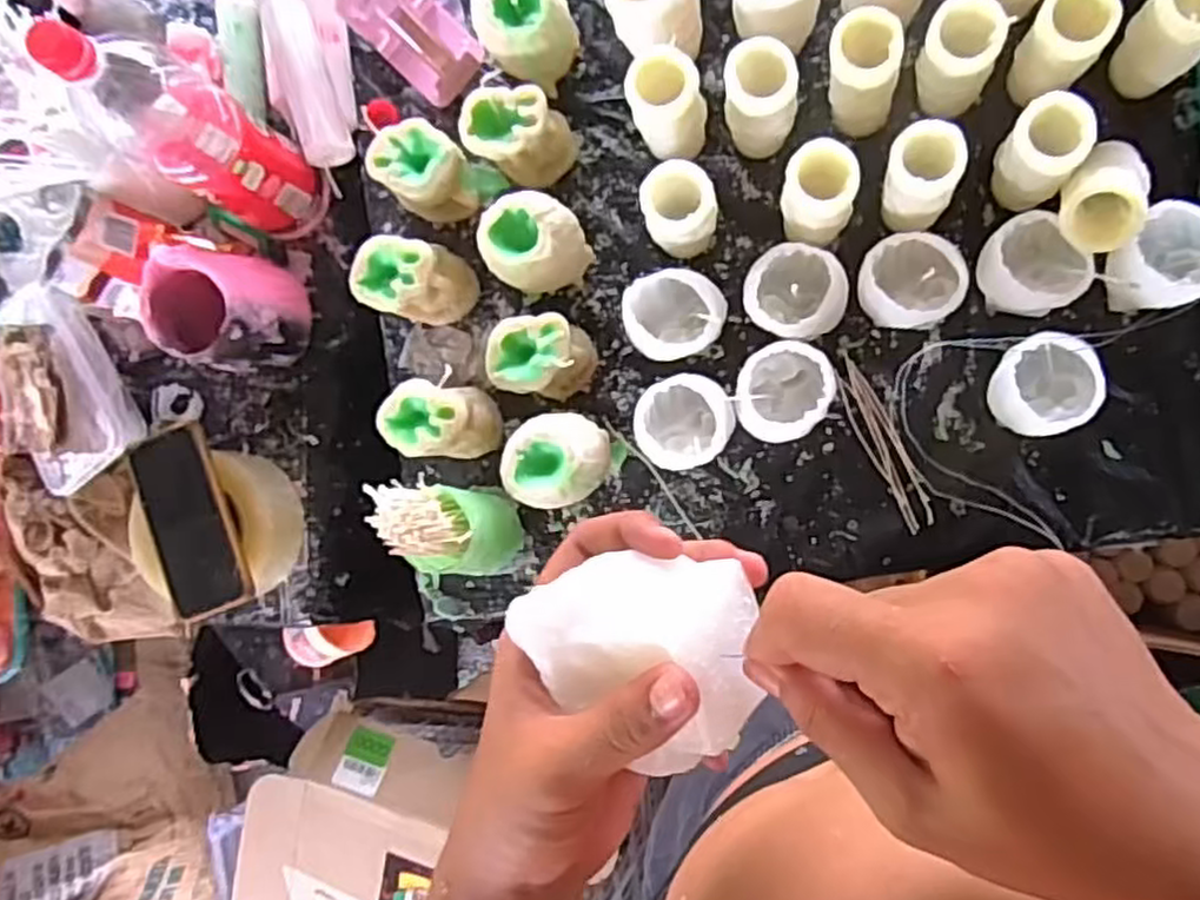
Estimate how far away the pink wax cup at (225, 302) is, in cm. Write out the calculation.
Endpoints: (138, 302), (311, 302)
Physical span ≈ 14.5 cm
Apparent span = 311 - 138 = 173 px
Focal length ≈ 830 px
Distance = focal length * physical span / apparent span = 830 * 14.5 / 173 = 69.6 cm
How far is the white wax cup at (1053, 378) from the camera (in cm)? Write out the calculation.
Endpoints: (985, 393), (1107, 393)
Physical span ≈ 9.1 cm
Apparent span = 1107 - 985 = 122 px
Distance = focal length * physical span / apparent span = 830 * 9.1 / 122 = 61.9 cm
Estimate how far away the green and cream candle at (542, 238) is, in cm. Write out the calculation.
Endpoints: (475, 244), (590, 245)
Physical span ≈ 9.3 cm
Apparent span = sqrt((590 - 475)^2 + (245 - 244)^2) = 115 px
Distance = focal length * physical span / apparent span = 830 * 9.3 / 115 = 67.1 cm
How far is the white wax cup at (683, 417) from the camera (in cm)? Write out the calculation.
Endpoints: (632, 422), (735, 422)
Physical span ≈ 8.1 cm
Apparent span = 735 - 632 = 103 px
Distance = focal length * physical span / apparent span = 830 * 8.1 / 103 = 65.3 cm
